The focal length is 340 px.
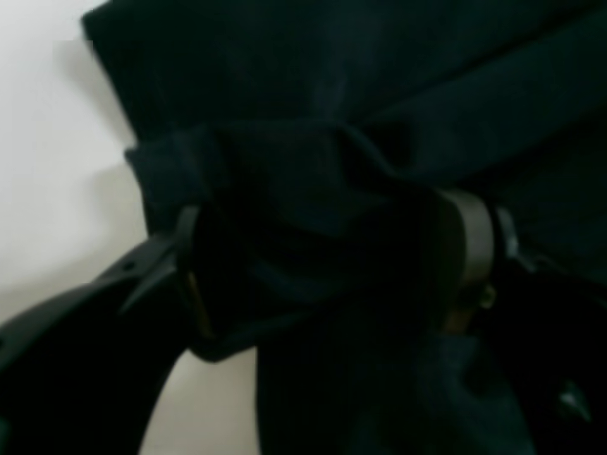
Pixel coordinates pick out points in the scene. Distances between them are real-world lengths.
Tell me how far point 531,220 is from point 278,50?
0.103m

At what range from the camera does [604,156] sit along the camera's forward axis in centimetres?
10.5

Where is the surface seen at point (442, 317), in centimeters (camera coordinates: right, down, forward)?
(3.6, 2.4, 8.6)

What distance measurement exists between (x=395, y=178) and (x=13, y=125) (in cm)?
16.7

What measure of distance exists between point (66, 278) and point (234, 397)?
9.2 centimetres

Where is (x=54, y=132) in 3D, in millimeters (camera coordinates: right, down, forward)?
(-104, -40, 157)

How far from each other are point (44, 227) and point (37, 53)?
73mm

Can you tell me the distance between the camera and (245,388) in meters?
0.139

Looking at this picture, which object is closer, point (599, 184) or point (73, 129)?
point (599, 184)

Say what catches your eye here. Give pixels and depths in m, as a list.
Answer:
- cloth [373, 76]: 0.111 m

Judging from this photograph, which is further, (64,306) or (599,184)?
(599,184)

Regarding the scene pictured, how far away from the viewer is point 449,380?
0.113m

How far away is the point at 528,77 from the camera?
0.102 metres

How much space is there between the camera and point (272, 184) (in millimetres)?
112

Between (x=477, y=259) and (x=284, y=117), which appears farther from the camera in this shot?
(x=284, y=117)

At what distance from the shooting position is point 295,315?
11.6cm

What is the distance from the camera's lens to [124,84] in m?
0.121

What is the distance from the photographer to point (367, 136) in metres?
0.106
